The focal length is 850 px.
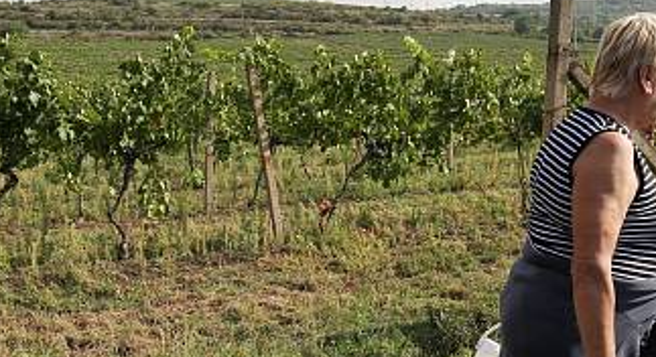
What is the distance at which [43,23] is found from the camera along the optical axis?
73674 mm

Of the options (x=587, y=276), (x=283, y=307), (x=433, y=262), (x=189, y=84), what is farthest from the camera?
(x=189, y=84)

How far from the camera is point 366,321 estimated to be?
5961 millimetres

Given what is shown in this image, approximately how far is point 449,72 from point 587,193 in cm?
970

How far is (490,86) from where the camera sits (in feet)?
40.6

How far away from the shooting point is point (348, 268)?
7.85 m

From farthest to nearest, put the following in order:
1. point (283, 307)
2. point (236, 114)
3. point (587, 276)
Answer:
point (236, 114), point (283, 307), point (587, 276)

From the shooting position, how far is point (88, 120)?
28.2 feet

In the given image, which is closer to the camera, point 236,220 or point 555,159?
point 555,159

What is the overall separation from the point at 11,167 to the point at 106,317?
2.75m

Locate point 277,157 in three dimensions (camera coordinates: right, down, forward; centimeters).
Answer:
(-97, -39, 1635)

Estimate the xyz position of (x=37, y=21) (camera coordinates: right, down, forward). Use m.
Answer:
(-24.99, -13.40, 74.78)

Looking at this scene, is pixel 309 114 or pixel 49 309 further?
pixel 309 114

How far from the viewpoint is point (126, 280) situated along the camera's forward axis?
24.8 ft

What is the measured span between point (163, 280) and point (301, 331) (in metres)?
2.00

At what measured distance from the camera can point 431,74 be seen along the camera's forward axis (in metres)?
11.5

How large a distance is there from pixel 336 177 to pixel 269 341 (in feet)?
25.3

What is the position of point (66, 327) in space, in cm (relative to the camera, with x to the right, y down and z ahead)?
(-194, 111, 625)

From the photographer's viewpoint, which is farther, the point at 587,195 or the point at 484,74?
the point at 484,74

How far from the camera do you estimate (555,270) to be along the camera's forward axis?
2.28m

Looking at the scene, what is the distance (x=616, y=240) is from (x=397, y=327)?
3520mm

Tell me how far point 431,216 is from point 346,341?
4.94 m

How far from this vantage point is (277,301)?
22.7 feet
